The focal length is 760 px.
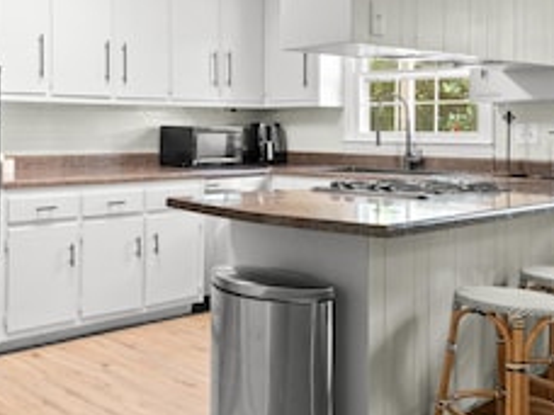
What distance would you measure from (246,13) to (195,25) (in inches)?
23.7

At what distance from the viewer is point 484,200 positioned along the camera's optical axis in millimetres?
3443

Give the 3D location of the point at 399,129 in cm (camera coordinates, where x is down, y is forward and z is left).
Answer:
(-57, 569, -81)

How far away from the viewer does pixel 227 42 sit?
227 inches

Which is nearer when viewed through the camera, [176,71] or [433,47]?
[433,47]

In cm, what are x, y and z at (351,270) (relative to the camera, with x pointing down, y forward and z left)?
(21, 284, -23)

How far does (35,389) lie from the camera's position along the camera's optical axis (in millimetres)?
3523

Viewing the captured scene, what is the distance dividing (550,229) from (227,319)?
6.23ft

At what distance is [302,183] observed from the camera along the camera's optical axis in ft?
17.7

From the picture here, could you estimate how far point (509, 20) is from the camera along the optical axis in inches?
153

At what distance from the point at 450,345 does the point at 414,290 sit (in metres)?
0.23

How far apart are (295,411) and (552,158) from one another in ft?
9.32

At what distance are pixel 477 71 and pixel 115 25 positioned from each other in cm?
221

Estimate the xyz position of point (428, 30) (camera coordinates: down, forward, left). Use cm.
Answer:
(-74, 332, -60)

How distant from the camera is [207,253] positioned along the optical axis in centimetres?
521

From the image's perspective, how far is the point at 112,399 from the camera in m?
3.49

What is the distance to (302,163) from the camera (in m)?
6.22

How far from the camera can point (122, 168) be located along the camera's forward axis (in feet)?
17.4

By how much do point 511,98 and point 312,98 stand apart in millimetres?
1572
